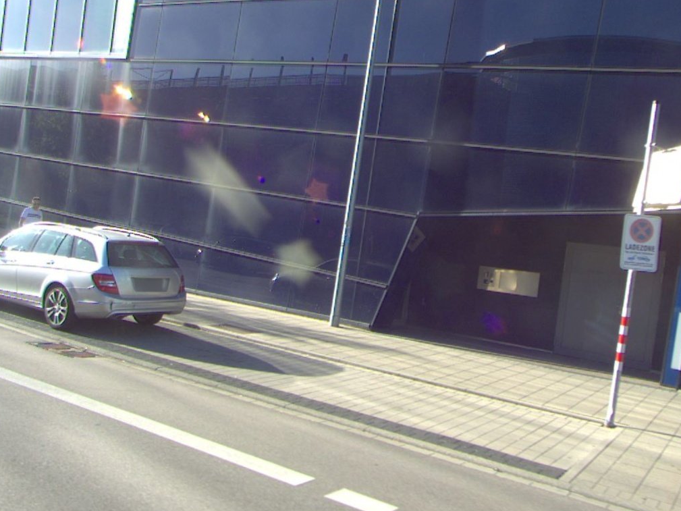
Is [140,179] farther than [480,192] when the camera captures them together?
Yes

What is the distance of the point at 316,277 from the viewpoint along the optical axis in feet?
44.4

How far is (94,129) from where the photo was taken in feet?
58.8

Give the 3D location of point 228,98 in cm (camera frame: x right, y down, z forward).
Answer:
(-254, -344, 1540)

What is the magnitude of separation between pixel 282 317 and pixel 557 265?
5405 mm

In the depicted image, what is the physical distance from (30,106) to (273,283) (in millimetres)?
10536

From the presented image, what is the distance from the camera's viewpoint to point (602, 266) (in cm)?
1227

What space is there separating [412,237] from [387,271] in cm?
77

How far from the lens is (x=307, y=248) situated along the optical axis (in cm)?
1375

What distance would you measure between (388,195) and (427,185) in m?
0.81

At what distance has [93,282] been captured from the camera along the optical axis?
950 centimetres

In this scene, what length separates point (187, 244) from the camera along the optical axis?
1574 centimetres

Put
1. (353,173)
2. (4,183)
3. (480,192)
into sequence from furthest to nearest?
(4,183), (353,173), (480,192)

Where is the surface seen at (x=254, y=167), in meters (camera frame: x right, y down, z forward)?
(-1.86, -1.86, 14.76)

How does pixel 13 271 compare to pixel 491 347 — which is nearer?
pixel 13 271

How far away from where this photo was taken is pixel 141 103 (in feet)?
55.8

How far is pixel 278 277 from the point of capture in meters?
14.2

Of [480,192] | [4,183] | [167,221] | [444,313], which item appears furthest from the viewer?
[4,183]

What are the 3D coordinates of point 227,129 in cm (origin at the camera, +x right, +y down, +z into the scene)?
(-251, -273, 1522)

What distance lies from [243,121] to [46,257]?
6083 mm

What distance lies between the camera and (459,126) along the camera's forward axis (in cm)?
1197

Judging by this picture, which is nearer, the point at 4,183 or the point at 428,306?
the point at 428,306

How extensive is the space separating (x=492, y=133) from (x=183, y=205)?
307 inches
